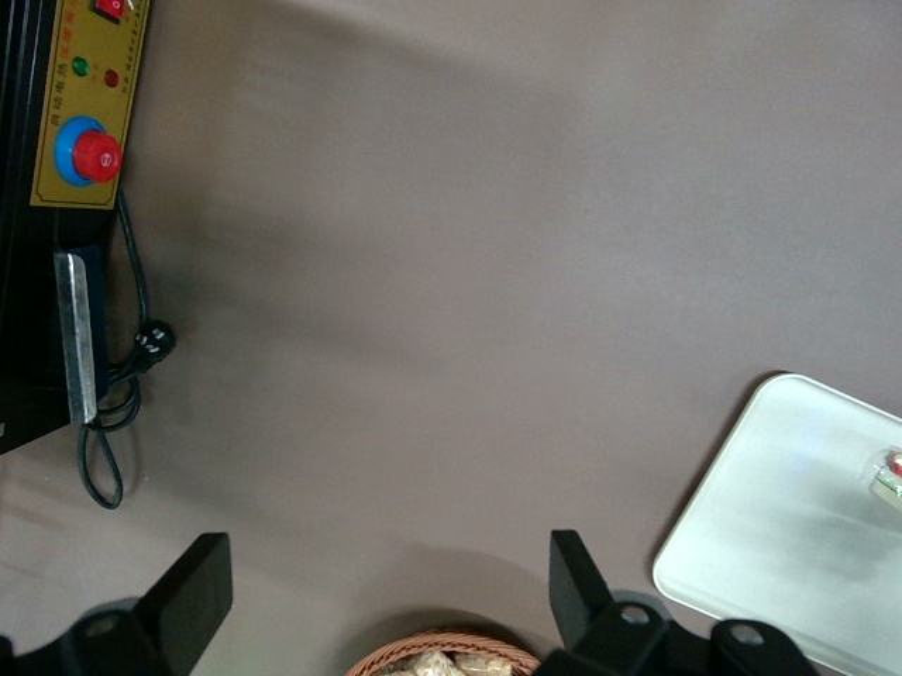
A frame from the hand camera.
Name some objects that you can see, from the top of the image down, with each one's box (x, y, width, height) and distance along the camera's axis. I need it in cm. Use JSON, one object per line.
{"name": "black yellow control box", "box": [30, 0, 119, 208], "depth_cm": 42.7}
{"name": "white plastic tray", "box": [654, 375, 248, 301], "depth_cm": 54.1}
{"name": "brown wicker basket", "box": [345, 631, 195, 45], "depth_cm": 53.8}

